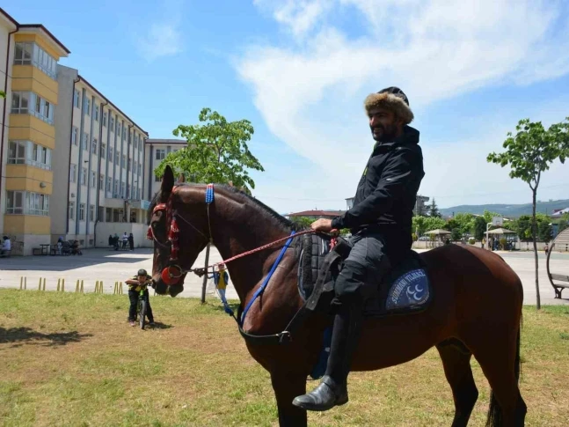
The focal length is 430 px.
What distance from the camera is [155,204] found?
12.2 feet

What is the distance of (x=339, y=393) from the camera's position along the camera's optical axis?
302 centimetres

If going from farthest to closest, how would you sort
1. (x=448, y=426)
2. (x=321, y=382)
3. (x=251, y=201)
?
(x=448, y=426)
(x=251, y=201)
(x=321, y=382)

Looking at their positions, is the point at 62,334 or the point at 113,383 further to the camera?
the point at 62,334

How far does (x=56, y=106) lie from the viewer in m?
39.4

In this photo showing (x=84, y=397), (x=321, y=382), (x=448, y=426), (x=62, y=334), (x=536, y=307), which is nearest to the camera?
(x=321, y=382)

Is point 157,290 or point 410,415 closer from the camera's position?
point 157,290

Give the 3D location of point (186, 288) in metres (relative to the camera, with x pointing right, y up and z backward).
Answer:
(-4.20, -3.19, -18.23)

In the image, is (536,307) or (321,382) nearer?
(321,382)

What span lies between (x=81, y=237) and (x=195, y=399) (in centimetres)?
4092

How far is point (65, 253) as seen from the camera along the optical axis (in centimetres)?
3460

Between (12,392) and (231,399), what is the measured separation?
119 inches

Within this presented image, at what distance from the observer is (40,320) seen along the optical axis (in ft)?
34.5

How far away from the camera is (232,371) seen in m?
6.88

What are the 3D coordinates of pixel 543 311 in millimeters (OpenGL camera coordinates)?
(7584, -2862, -12350)

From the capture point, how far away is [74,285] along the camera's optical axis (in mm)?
17057

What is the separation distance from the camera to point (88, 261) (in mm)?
29074

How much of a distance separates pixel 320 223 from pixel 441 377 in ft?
15.6

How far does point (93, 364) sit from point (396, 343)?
5732 mm

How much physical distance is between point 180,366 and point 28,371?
2338 millimetres

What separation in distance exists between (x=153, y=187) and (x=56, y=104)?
2830cm

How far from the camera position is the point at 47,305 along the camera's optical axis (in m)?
12.2

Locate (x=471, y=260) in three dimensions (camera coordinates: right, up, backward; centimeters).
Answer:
(164, -41, -370)
